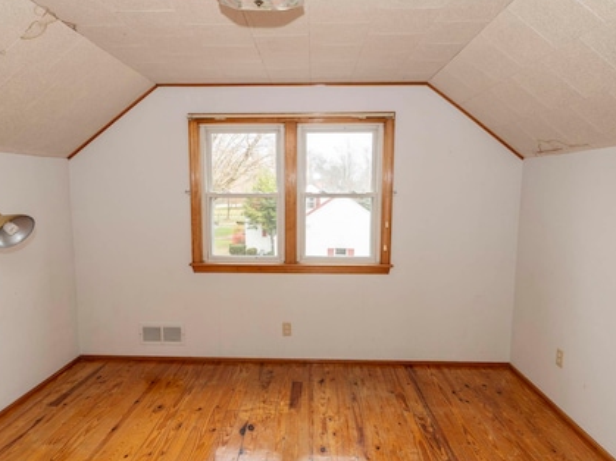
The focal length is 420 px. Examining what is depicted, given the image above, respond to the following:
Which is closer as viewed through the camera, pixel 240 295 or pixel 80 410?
pixel 80 410

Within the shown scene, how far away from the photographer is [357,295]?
3.67 metres

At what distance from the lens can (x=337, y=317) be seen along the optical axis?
12.1ft

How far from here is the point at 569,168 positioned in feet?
9.38

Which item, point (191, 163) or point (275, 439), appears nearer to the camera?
point (275, 439)

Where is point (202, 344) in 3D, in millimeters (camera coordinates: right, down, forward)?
(-942, 1022, 3748)

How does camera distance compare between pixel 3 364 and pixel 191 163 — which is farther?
pixel 191 163

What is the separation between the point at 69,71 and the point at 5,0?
28.8 inches

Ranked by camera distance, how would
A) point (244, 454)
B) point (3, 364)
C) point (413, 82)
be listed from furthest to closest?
point (413, 82), point (3, 364), point (244, 454)

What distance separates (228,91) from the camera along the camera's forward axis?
11.7 feet

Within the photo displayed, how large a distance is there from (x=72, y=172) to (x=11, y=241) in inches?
61.7

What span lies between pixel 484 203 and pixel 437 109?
0.87 metres

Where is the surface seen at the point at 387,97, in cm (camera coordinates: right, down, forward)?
(65, -108, 352)

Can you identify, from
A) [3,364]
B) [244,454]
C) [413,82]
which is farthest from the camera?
[413,82]

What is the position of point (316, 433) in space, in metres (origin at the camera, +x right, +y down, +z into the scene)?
(0.06, 1.30, 2.64)

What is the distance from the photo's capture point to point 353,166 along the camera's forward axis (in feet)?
12.1

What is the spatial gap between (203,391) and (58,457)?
1049mm

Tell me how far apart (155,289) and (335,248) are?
163 cm

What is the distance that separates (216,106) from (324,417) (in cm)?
257

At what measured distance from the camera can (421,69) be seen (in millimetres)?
3098

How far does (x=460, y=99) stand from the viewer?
10.8ft

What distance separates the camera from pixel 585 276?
8.72ft

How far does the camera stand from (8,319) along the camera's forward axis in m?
2.92
